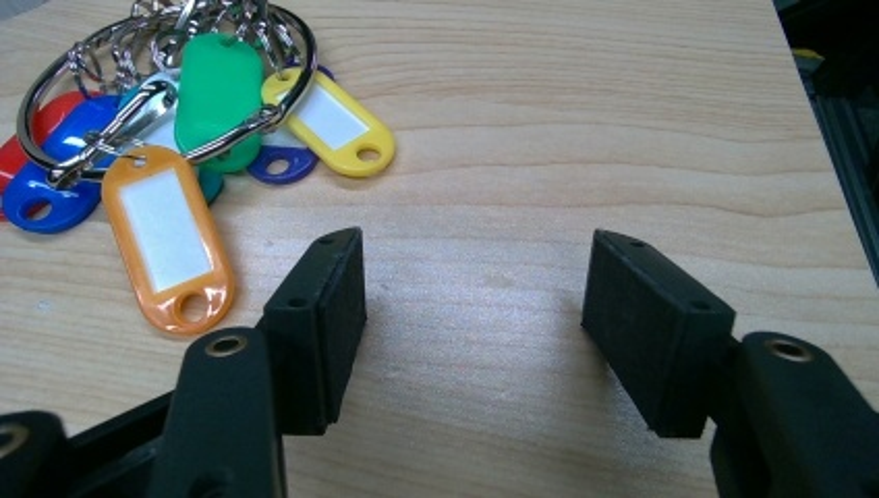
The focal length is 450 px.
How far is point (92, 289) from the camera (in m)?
0.111
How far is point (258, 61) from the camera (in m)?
0.136
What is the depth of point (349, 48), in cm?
15.7
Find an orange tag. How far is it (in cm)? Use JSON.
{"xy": [168, 243], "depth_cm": 10.6}
